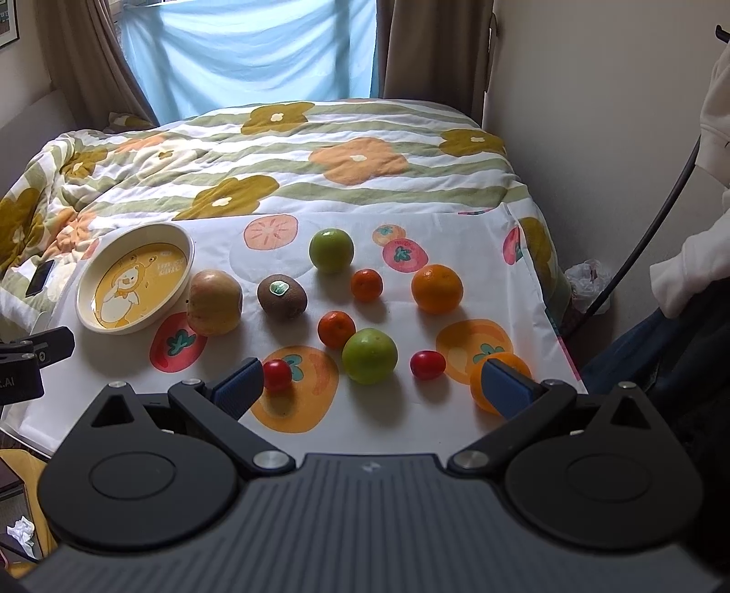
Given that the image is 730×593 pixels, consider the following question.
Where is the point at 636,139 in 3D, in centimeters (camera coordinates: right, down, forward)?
(63.8, -33.7, 57.1)

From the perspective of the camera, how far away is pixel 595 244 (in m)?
0.80

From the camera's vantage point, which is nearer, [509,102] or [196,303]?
[196,303]

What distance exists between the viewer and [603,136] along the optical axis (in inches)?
27.13

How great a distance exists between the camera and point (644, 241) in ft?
1.45

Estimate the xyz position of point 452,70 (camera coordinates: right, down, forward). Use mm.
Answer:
(379, -957, 1304)

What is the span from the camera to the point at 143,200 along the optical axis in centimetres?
85.9

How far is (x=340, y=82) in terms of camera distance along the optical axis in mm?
1471

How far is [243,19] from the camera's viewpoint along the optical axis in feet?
3.78

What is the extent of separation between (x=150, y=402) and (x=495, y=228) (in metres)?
0.48

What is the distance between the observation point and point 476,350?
1.148 ft

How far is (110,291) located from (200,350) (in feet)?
0.64

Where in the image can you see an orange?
[476,378]

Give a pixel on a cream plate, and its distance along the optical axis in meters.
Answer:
(86, 292), 0.358 meters

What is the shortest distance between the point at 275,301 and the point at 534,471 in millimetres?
327

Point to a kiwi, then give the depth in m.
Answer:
(282, 295), 0.350 m

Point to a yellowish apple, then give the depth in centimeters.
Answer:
[214,302], 31.6 centimeters

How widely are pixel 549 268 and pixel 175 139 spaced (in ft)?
4.33

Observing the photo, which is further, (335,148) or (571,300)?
(335,148)

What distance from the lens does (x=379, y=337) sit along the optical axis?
1.026 feet
